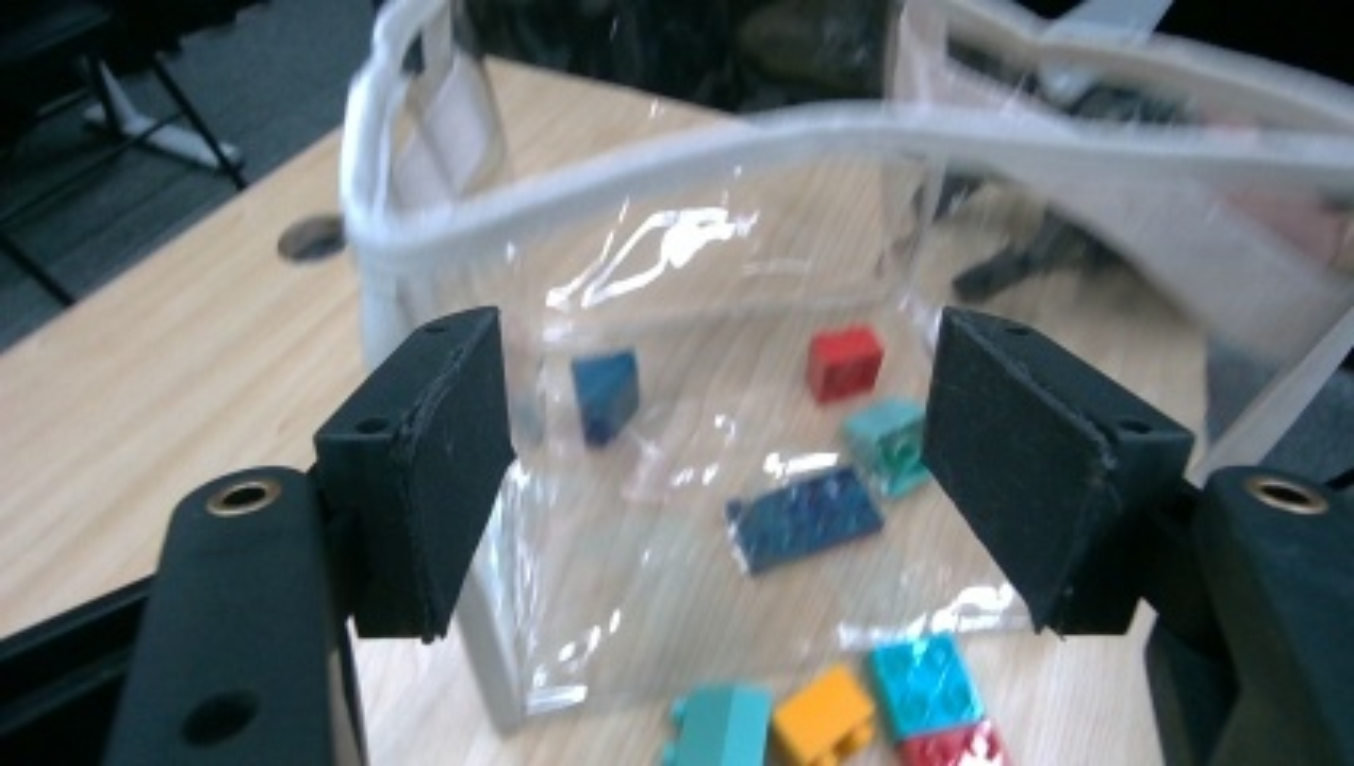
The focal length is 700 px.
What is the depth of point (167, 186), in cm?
163.6
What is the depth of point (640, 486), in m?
0.33
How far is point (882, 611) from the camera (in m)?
0.29
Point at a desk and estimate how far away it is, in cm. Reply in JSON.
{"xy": [161, 368], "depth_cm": 38.1}
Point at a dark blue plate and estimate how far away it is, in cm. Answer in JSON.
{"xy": [806, 518], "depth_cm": 31.2}
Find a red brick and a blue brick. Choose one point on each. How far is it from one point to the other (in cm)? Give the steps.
Red brick: at (844, 362), depth ≈ 33.6 cm
Blue brick: at (608, 394), depth ≈ 32.3 cm
Offset across the image ≈ 11.4 cm
Depth offset = 33.6 − 32.3 = 1.3 cm
Distance = √(offset across the image² + depth offset²) = √(11.4² + 1.3²) = 11.5 cm
